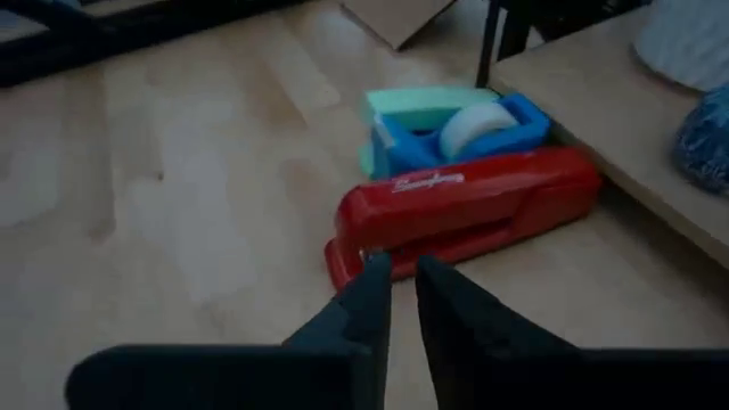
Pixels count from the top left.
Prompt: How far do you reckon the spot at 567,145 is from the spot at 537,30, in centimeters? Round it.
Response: Approximately 15 centimeters.

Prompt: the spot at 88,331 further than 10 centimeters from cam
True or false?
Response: True.

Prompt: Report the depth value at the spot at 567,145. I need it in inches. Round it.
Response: Approximately 10 inches.

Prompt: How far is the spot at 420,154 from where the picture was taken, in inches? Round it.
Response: Approximately 9 inches.

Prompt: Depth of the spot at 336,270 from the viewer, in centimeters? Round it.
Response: Approximately 24 centimeters.

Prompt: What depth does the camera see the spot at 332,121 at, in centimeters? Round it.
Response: Approximately 34 centimeters.

